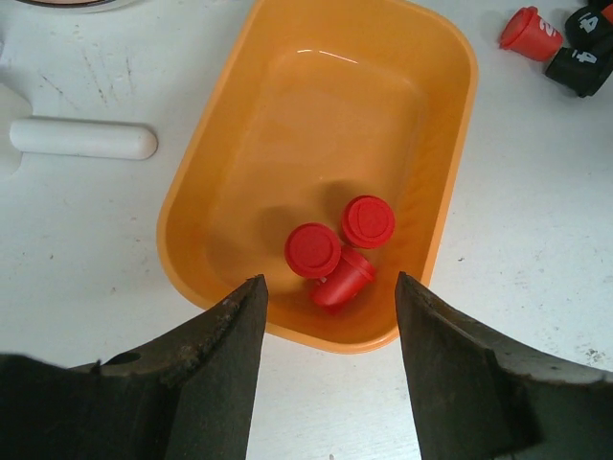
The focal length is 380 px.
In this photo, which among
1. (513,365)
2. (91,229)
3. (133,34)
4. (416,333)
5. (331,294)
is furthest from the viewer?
(133,34)

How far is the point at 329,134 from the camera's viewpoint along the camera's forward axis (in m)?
0.305

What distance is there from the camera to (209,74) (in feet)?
1.027

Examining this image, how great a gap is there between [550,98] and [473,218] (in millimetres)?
141

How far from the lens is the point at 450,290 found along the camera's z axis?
0.945ft

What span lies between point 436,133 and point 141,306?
0.254 m

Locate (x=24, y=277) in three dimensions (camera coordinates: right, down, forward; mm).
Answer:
(-204, 33, 268)

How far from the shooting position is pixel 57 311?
0.264 meters

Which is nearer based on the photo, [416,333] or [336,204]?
[416,333]

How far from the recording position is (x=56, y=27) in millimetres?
313

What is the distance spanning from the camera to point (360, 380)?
268 mm

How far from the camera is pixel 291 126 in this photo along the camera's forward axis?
0.304 meters

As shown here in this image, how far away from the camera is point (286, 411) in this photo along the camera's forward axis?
26.0 cm

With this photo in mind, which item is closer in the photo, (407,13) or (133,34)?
(407,13)

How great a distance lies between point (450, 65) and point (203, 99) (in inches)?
7.67

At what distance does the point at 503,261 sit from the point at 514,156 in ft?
0.302

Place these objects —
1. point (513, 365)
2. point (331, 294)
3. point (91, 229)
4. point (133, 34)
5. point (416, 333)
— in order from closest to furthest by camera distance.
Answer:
point (513, 365), point (416, 333), point (331, 294), point (91, 229), point (133, 34)

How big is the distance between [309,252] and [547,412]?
196mm

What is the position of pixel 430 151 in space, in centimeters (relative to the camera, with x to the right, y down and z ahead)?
(9.4, -6.0, 28.4)

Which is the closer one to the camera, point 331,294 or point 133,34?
point 331,294

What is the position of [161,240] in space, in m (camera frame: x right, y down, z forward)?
(-0.084, 0.005, 0.215)

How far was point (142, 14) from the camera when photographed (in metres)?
0.321

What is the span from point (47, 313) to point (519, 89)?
0.423 meters
